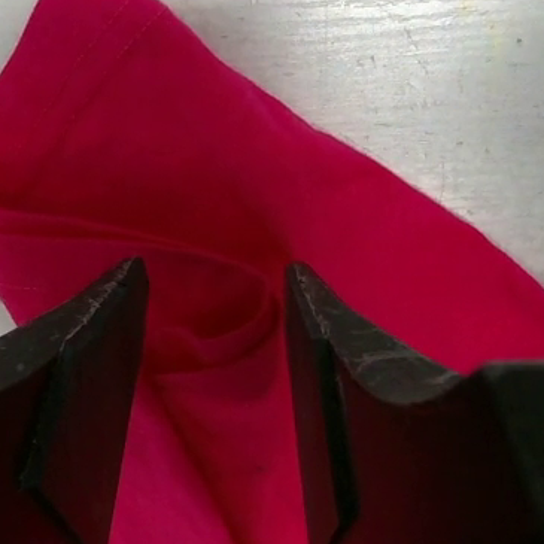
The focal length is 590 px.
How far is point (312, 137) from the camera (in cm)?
16.1
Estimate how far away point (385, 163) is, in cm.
16.7
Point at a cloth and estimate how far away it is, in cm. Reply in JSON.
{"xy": [116, 143], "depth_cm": 16.0}
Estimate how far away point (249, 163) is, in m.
0.160
